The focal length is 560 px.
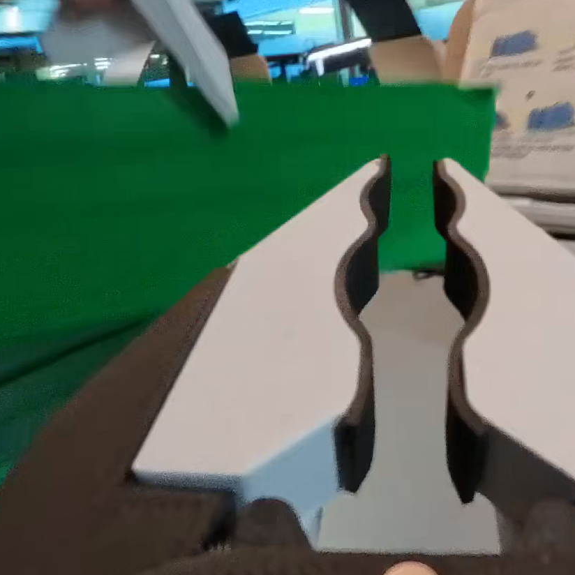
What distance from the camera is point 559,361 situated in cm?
7.3

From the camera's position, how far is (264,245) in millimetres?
104

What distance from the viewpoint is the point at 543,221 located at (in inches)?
16.62

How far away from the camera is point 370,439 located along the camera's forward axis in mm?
80

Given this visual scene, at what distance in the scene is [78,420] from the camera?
80mm

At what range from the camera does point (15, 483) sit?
75 millimetres

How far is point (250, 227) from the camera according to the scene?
265mm

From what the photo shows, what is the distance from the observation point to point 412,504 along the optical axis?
370mm

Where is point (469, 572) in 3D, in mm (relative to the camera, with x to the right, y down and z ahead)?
(18, 26, 53)

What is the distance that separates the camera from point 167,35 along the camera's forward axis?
0.749ft
